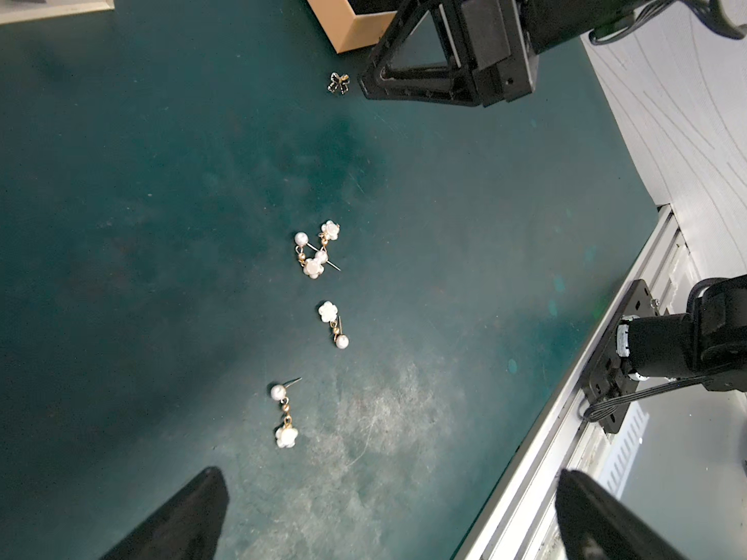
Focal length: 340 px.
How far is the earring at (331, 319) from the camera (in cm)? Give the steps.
True span ~ 2.9 cm
Edges: (325, 302), (342, 348)
Span in the image = sqrt((342 - 325)**2 + (348 - 302)**2) = 49 px
Distance = focal length * true span / span in the image = 340 * 2.9 / 49 = 20.1 cm
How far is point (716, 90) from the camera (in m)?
0.460
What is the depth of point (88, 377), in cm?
15.0
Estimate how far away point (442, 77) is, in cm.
19.3
